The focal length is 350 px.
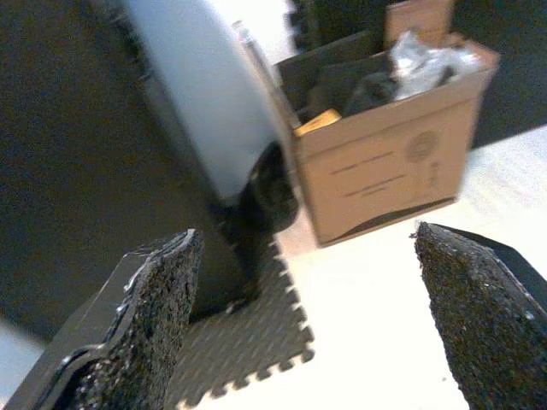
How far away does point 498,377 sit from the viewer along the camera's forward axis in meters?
0.069

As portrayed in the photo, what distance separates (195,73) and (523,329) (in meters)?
0.926

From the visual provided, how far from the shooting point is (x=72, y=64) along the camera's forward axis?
1.442ft

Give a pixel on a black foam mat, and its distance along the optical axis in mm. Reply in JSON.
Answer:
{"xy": [240, 341], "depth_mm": 860}

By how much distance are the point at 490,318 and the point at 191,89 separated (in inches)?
36.53

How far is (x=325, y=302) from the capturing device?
88.4 centimetres

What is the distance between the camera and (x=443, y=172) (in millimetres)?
880

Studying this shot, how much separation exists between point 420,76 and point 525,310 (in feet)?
2.663

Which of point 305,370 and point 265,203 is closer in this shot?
point 305,370

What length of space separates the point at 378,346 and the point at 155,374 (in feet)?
2.619

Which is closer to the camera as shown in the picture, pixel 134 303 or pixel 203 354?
pixel 134 303

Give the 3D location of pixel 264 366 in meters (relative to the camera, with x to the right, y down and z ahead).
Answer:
(-0.026, 0.369, 0.805)

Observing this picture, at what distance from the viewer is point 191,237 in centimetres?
10.0

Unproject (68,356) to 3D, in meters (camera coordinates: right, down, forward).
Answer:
(-0.035, 0.025, 0.058)

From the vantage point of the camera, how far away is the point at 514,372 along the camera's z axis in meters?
0.064

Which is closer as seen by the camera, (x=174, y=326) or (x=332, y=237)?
(x=174, y=326)

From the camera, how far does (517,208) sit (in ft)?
3.012

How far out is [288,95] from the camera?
829mm
